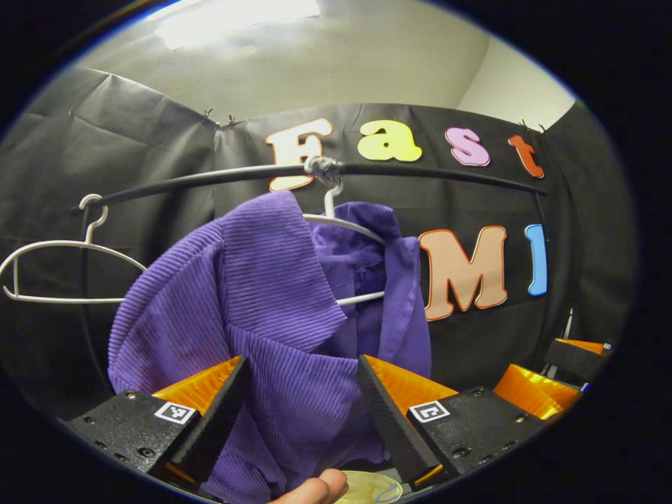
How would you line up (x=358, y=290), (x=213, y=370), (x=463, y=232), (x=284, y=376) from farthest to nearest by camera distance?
(x=463, y=232)
(x=358, y=290)
(x=284, y=376)
(x=213, y=370)

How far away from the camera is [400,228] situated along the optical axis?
691 mm

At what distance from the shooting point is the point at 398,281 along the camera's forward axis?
0.797 feet

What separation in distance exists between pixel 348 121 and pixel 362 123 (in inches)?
2.21

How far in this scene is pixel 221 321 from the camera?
0.12 meters

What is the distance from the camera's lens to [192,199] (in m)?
0.66

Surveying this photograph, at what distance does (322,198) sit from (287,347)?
0.65 m

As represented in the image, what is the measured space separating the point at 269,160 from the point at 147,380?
0.86 meters

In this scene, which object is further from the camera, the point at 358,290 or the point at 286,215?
the point at 358,290

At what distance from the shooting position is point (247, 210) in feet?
0.50

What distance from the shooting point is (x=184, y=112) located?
0.56 meters

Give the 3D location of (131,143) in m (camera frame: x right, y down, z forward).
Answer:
(-0.587, -0.386, 0.376)

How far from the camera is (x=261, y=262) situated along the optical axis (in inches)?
5.72

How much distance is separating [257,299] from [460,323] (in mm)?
704

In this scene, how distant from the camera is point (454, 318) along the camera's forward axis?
62.3cm

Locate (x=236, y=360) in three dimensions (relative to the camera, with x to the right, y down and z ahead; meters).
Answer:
(-0.060, 0.078, 0.116)

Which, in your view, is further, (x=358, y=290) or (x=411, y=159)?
(x=411, y=159)

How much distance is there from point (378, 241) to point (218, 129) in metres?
1.01

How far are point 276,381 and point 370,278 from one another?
18.3 centimetres

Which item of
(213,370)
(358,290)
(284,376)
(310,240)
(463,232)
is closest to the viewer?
(213,370)

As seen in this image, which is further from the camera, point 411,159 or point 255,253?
point 411,159

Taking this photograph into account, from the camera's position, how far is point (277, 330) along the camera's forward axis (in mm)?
133

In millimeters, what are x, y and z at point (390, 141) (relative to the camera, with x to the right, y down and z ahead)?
(208, -444, 694)
